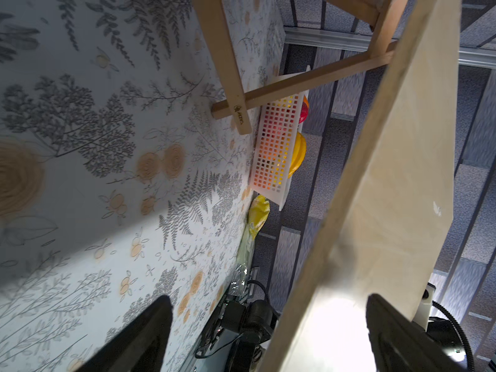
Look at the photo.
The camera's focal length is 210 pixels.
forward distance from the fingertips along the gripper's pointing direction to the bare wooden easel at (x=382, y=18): 0.22 m
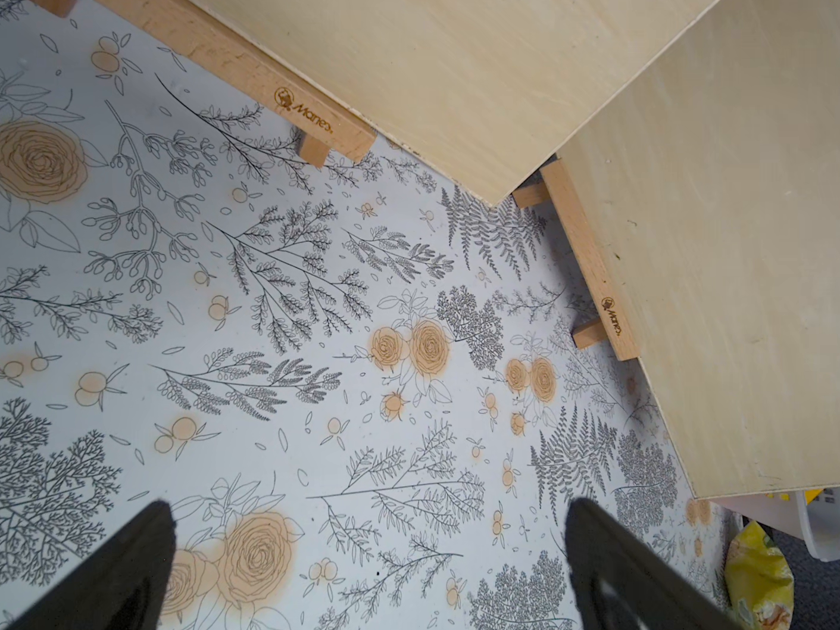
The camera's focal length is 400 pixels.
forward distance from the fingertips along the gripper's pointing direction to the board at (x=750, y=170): 0.26 m
